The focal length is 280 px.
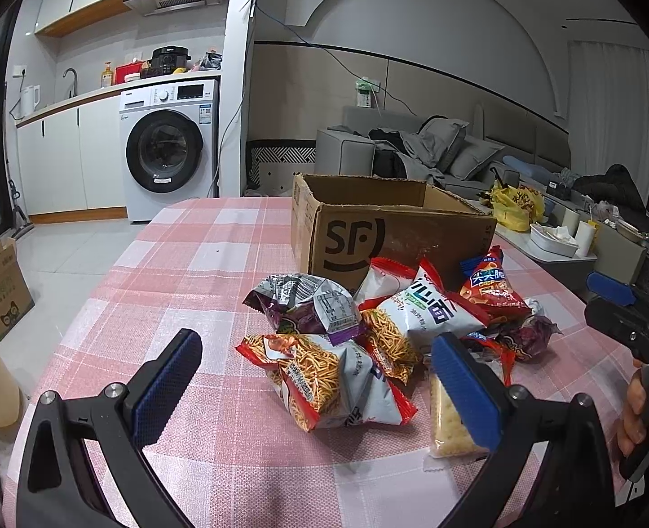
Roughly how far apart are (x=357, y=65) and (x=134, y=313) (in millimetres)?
2835

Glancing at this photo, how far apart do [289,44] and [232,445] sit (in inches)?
113.56

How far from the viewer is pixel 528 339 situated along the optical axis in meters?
0.25

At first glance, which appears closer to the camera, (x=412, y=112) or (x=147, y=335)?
(x=147, y=335)

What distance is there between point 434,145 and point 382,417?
2326 mm

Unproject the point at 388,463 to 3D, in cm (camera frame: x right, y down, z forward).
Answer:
(5.3, 16.4, 17.9)

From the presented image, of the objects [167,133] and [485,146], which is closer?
[167,133]

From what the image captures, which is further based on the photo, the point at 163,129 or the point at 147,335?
the point at 163,129

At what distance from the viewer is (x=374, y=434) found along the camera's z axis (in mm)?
205

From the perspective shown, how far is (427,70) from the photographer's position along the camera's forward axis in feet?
7.56

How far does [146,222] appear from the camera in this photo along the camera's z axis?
191.4cm

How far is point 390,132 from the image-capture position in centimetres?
213.8

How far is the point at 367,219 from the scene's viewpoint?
0.29 meters

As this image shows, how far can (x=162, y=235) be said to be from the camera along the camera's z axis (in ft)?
1.59

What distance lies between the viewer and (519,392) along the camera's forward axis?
6.4cm

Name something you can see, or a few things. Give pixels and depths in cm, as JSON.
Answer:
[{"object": "noodle-snack bag", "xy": [333, 384], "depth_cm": 17.0}, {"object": "purple-and-silver bag", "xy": [311, 305], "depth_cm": 23.2}, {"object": "open cardboard box", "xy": [383, 235], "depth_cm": 30.4}, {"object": "cracker pack", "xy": [448, 424], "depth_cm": 18.0}, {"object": "pink checked table", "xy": [199, 285], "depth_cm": 36.1}]

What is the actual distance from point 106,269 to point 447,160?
2.69 meters

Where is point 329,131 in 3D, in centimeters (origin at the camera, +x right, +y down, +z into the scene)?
(4.8, -113.8, 220.4)
